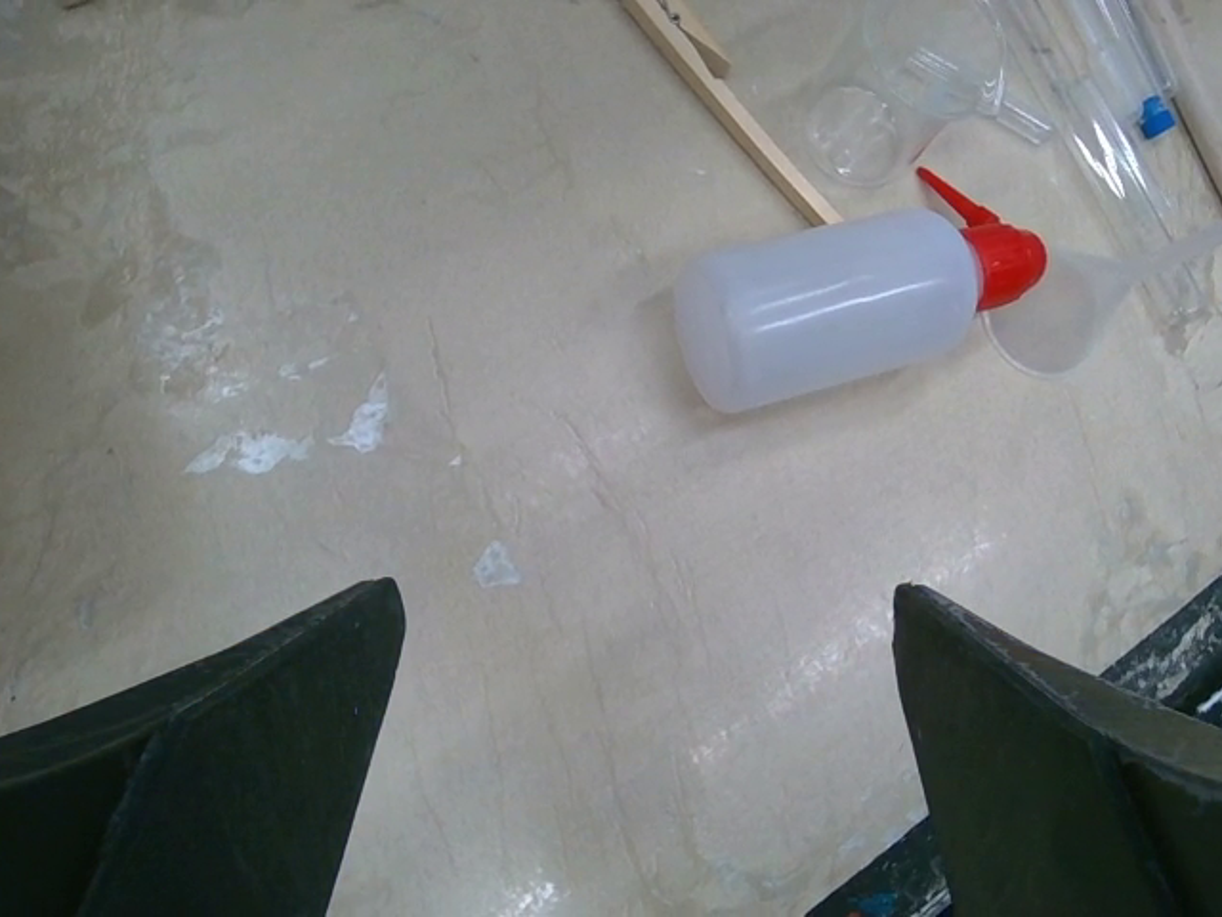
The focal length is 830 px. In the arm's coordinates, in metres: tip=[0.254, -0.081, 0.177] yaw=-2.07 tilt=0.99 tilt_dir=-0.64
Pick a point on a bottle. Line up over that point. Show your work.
Bottle: at (812, 310)
Going straight down, the gripper lands at: (571, 587)
Error right in the picture ≈ 0.077 m
Error up in the picture ≈ 0.095 m
Picture right, in the arm's axes = (cos(yaw), sin(yaw)) = (cos(-2.07), sin(-2.07)) = (-0.479, -0.878)
Picture up, in the arm's axes = (-sin(yaw), cos(yaw)) = (0.878, -0.479)
Move = error right × picture right + error up × picture up = 0.077 × (-0.479, -0.878) + 0.095 × (0.878, -0.479) = (0.047, -0.113) m
New position = tip + move = (0.254, -0.081) + (0.047, -0.113) = (0.301, -0.194) m
Distance to move = √(0.047² + (-0.113)²) = 0.122 m
Lined up to begin with (within 0.02 m)? 0.122 ≥ 0.02, so no
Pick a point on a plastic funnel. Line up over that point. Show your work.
Plastic funnel: at (1047, 329)
Going straight down, the gripper lands at: (571, 587)
Error right in the picture ≈ 0.212 m
Error up in the picture ≈ 0.115 m
Picture right, in the arm's axes = (cos(yaw), sin(yaw)) = (cos(-2.07), sin(-2.07)) = (-0.479, -0.878)
Picture up, in the arm's axes = (-sin(yaw), cos(yaw)) = (0.878, -0.479)
Move = error right × picture right + error up × picture up = 0.212 × (-0.479, -0.878) + 0.115 × (0.878, -0.479) = (-0.001, -0.241) m
New position = tip + move = (0.254, -0.081) + (-0.001, -0.241) = (0.253, -0.322) m
Distance to move = √((-0.001)² + (-0.241)²) = 0.241 m
Lined up to begin with (within 0.02 m)? 0.241 ≥ 0.02, so no
